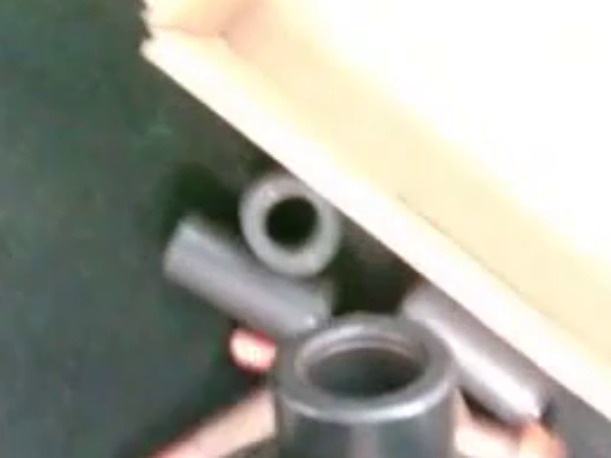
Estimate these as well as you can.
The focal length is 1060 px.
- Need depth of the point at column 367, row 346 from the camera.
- 4.9 in
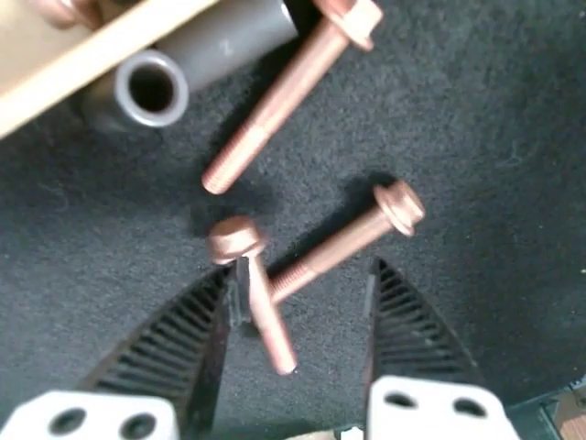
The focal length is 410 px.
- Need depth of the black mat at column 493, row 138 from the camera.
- 6.0 in
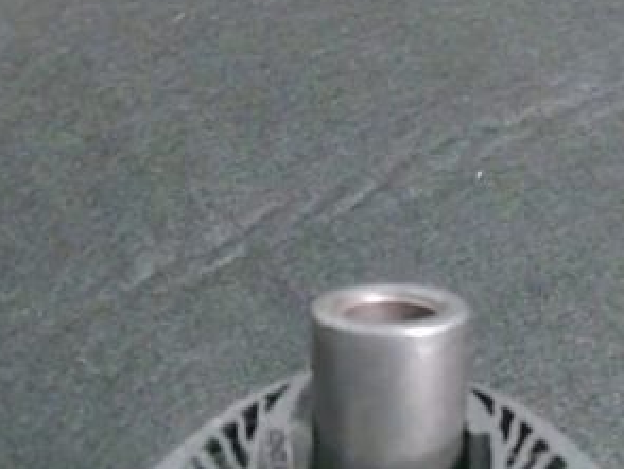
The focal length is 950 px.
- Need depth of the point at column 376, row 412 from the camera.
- 4.6 in
